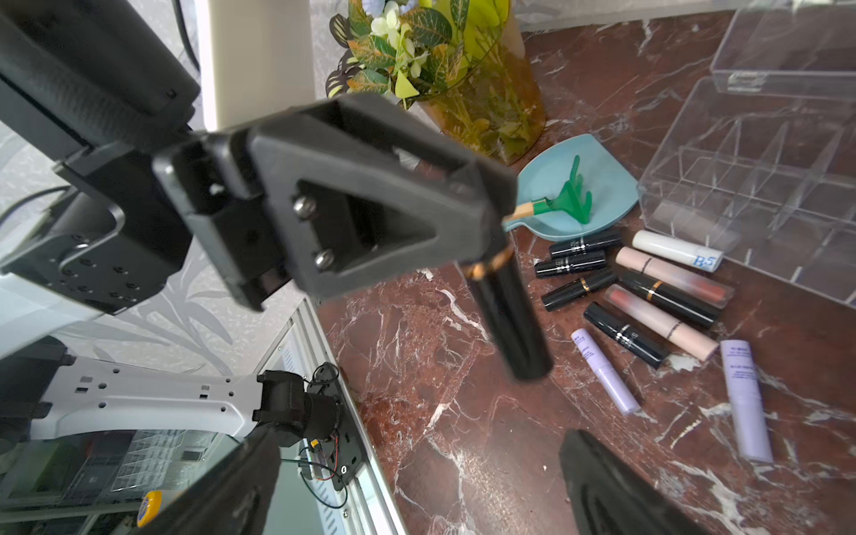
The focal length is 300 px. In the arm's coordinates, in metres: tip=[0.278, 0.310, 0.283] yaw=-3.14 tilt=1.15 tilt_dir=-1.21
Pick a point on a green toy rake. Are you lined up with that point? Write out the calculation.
Green toy rake: pixel (570, 199)
Going straight down, the gripper lands at: (604, 462)
Gap right in the image ≈ 0.042 m, after correcting for the viewing angle (in raw pixels, the point is left of the landing spot)
Gap up in the image ≈ 0.273 m
Image right, in the arm's axes = (cos(yaw), sin(yaw)) = (cos(-3.14), sin(-3.14)) = (-1.000, -0.002)
Image up, in the arm's axes = (-sin(yaw), cos(yaw)) = (0.002, -1.000)
Move = gap right × image right + gap up × image up = 0.042 × (-1.000, -0.002) + 0.273 × (0.002, -1.000) = (-0.041, -0.273) m
New position = tip + move = (0.278, 0.310) + (-0.041, -0.273) = (0.237, 0.037) m
Length of the move = √((-0.041)² + (-0.273)²) = 0.276 m
Lined up (within 0.02 m)? 0.276 ≥ 0.02, so no
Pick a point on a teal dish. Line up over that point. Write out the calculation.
Teal dish: pixel (610, 184)
Going straight down, the gripper lands at: (604, 462)
Gap right in the image ≈ 0.087 m
Gap up in the image ≈ 0.274 m
Image right, in the arm's axes = (cos(yaw), sin(yaw)) = (cos(-3.14), sin(-3.14)) = (-1.000, -0.002)
Image up, in the arm's axes = (-sin(yaw), cos(yaw)) = (0.002, -1.000)
Move = gap right × image right + gap up × image up = 0.087 × (-1.000, -0.002) + 0.274 × (0.002, -1.000) = (-0.086, -0.274) m
New position = tip + move = (0.278, 0.310) + (-0.086, -0.274) = (0.192, 0.036) m
Length of the move = √((-0.086)² + (-0.274)²) = 0.287 m
Lined up before the move (within 0.02 m)? 0.287 ≥ 0.02, so no
